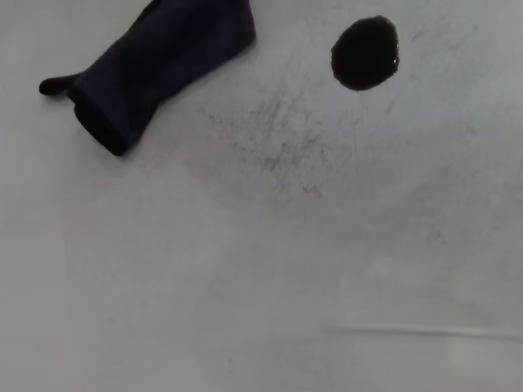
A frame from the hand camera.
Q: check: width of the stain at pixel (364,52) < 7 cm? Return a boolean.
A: true
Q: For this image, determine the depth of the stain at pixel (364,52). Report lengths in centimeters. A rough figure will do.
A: I'd estimate 28 cm.
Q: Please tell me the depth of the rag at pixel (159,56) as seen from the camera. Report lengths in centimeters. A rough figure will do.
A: Approximately 32 cm.
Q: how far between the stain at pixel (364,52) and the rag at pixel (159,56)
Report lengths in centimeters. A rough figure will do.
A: That's roughly 12 cm.
